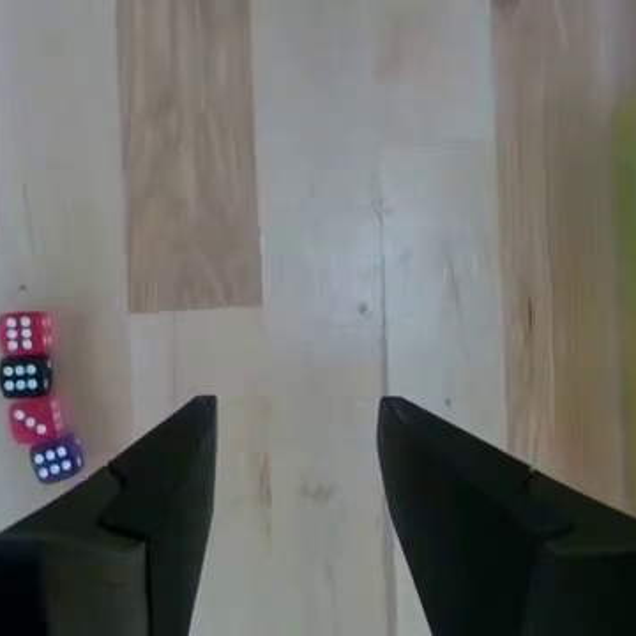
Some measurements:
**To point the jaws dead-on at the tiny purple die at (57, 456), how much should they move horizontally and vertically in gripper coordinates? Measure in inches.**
2.9 in left and 2.0 in down

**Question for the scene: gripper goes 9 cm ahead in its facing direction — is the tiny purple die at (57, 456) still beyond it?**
no

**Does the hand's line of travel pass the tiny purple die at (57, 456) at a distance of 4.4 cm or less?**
no

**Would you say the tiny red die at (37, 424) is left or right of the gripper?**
left

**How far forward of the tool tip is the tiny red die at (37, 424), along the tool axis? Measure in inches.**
2.6 in

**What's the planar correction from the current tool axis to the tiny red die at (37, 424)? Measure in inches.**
3.1 in left and 1.6 in down

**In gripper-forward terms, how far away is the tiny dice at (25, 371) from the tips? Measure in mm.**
71 mm

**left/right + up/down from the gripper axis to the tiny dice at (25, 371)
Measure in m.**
0.082 m left and 0.024 m down

